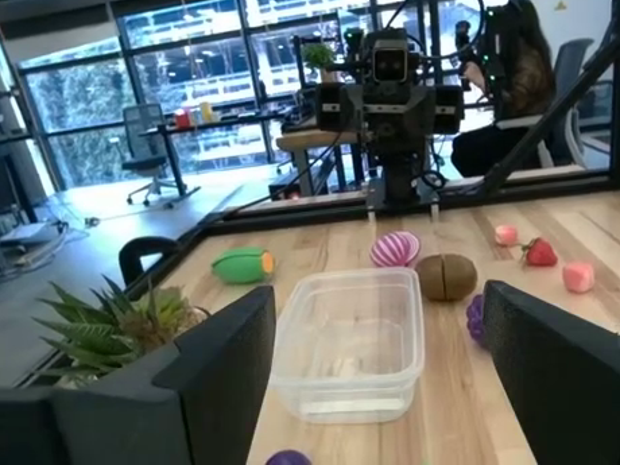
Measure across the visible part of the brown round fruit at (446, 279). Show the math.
Actual size ~ 4.8 cm
Edge pixels: (444, 255), (449, 301)
Apparent size = sqrt((449 - 444)**2 + (301 - 255)**2) = 46 px
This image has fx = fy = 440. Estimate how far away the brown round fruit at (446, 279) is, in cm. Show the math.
Distance from the camera = focal length * actual size / apparent size = 440 * 4.8 / 46 = 45.9 cm
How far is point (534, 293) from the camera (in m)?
0.462
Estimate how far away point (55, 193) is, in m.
4.629
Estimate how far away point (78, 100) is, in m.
4.496
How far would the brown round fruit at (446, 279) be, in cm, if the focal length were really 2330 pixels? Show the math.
Distance from the camera = focal length * actual size / apparent size = 2330 * 4.8 / 46 = 243.1 cm
